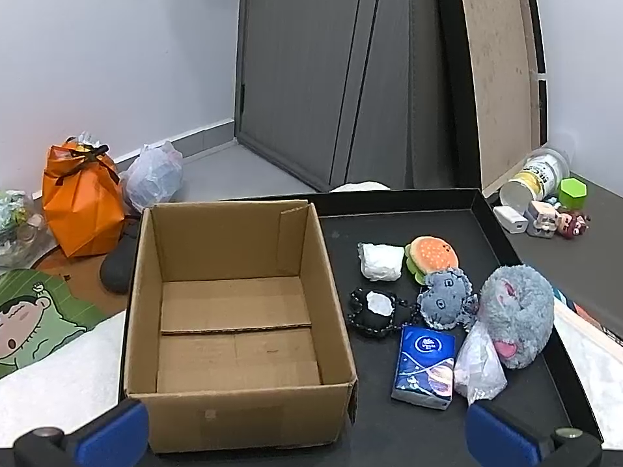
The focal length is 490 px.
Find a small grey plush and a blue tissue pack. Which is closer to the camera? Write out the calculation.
Small grey plush: at (445, 299), depth ≈ 46.7 cm
Blue tissue pack: at (424, 366), depth ≈ 41.5 cm
Depths: 41.5 < 46.7
Closer: blue tissue pack
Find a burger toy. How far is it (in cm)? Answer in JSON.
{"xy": [432, 256], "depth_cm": 49.3}
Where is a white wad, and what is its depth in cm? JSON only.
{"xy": [380, 262], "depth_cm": 48.7}
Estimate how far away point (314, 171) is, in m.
1.452
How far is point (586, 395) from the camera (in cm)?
39.2
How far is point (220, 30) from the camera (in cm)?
132.8
